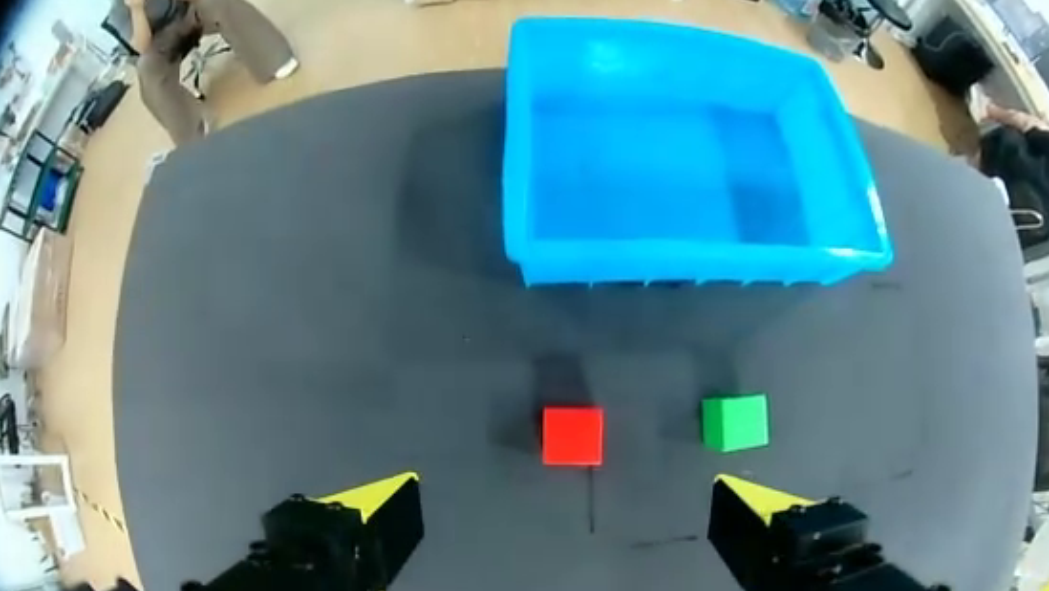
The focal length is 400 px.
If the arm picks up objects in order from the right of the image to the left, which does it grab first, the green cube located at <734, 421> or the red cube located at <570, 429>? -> the green cube
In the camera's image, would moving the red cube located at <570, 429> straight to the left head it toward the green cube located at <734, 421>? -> no
